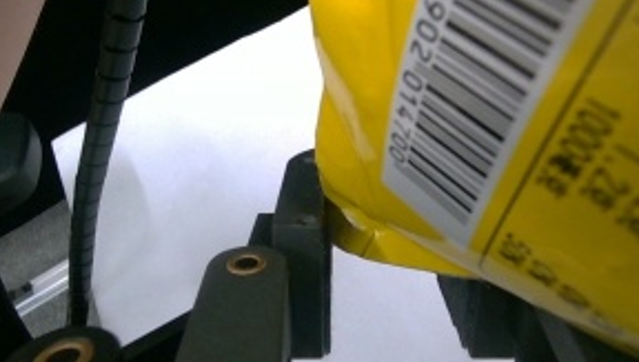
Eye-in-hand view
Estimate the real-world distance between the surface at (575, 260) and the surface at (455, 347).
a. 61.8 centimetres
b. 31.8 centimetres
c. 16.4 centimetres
c
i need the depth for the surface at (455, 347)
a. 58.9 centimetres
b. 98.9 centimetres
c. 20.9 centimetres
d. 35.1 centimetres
c
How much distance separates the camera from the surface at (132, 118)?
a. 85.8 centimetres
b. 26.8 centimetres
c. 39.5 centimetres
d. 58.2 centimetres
c
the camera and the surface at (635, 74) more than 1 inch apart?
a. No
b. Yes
b
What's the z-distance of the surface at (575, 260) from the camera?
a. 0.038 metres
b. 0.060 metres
b
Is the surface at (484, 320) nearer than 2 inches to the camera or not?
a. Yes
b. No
b
